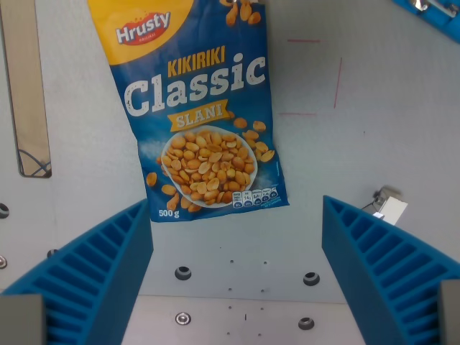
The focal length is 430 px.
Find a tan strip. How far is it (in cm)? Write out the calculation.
Location: (25, 86)
Edge pixels: (9, 90), (42, 87)
Apparent size = sqrt((42 - 9)^2 + (90 - 87)^2) = 33 px
Real size ≈ 3.1 cm
Distance from the camera = focal length * real size / apparent size = 430 * 3.1 / 33 = 40.4 cm
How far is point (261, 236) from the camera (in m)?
0.471
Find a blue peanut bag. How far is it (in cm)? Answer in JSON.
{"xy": [205, 108], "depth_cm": 37.4}
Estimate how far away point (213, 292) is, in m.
0.500
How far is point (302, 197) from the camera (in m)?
0.451
